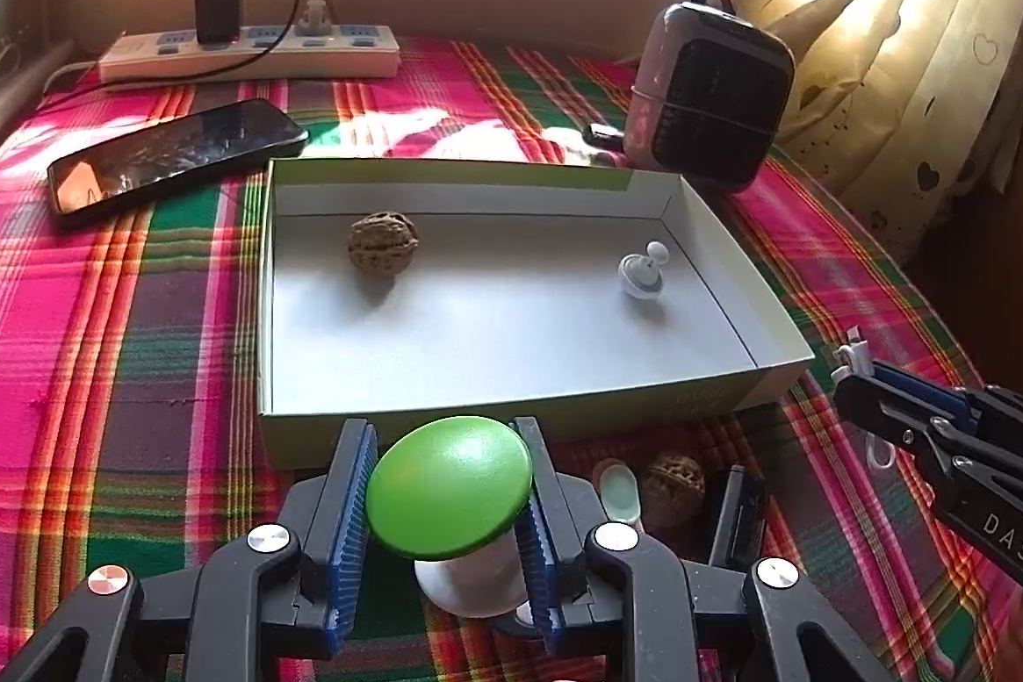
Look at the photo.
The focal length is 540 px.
Which way, right or left, should the view swing so the shot moves off the walnut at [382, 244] and onto the phone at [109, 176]?
Answer:
left
A sideways reach starts at the phone and ends at the walnut. Which image direction is that, left or right?
Answer:
right
